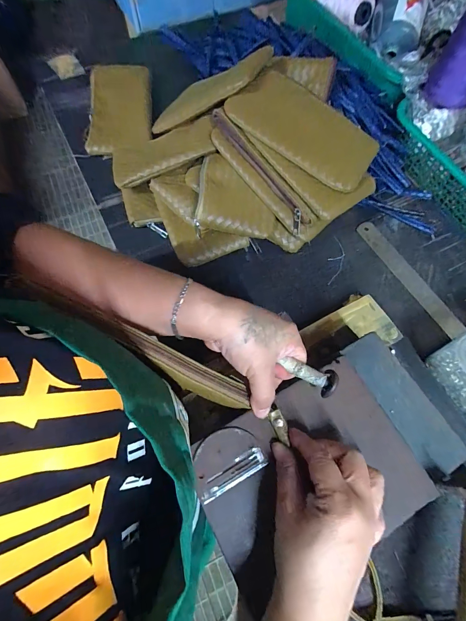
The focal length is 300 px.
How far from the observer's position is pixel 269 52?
444 millimetres

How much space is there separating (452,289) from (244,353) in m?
0.39

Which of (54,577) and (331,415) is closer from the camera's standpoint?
(54,577)

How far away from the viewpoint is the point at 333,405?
0.27 m

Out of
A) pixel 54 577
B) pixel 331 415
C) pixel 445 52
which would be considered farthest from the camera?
pixel 445 52

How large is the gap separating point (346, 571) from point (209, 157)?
47.1cm

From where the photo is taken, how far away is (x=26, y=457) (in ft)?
0.42

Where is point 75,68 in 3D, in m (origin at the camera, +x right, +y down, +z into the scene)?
(-0.317, -0.485, 0.607)

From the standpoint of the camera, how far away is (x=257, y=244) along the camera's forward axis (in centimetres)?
46.0

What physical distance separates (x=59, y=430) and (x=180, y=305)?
11.8 centimetres

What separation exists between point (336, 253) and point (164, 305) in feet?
1.05

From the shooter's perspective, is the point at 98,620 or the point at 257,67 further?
the point at 257,67

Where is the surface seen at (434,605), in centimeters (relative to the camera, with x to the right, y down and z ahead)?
(19.4, 28.5, 29.2)

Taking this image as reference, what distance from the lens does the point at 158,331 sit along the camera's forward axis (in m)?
0.25

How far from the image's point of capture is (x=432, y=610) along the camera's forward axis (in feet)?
0.95

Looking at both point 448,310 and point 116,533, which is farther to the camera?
point 448,310

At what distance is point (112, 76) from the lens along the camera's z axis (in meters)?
0.54

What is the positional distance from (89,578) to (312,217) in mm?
410

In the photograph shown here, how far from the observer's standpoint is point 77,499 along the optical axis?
0.494ft

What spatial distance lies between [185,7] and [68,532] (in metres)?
1.07

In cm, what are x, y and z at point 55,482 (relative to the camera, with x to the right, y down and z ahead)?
(-8.2, 8.0, 14.0)

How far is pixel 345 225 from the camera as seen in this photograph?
1.572 feet

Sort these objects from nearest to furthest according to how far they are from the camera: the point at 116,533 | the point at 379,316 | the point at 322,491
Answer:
the point at 116,533 → the point at 322,491 → the point at 379,316
